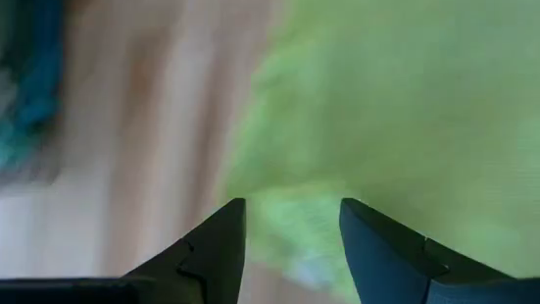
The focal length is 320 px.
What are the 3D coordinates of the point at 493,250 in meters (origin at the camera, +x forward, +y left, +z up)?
(0.129, -0.092, -0.041)

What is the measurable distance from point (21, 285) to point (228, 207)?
6.4 centimetres

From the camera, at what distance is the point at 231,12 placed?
0.189 m

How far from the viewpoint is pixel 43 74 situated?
245 mm

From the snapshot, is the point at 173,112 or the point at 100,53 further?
the point at 100,53

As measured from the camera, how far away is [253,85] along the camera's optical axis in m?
0.180

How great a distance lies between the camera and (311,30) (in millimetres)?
167

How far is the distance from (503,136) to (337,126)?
0.069 metres

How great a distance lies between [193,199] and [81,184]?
107 mm

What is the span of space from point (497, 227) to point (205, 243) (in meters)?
0.123

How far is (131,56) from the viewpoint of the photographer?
8.79 inches

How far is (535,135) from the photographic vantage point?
12.5 cm

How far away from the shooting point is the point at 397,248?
2.73 inches

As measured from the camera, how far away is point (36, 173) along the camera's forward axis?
262 millimetres

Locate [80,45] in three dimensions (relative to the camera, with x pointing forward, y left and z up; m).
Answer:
(0.248, 0.148, 0.083)

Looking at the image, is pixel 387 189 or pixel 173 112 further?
pixel 173 112

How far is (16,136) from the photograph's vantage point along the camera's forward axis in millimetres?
235

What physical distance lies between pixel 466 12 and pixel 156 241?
21.1 centimetres

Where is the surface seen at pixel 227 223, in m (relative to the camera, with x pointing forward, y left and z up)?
(0.083, 0.011, -0.019)

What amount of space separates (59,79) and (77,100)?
2.8 cm

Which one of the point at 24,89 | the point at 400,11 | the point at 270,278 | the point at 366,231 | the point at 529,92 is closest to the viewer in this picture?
the point at 366,231

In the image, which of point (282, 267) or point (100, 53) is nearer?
point (282, 267)

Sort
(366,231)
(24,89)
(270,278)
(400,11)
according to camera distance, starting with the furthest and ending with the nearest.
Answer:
(24,89) > (270,278) > (400,11) > (366,231)
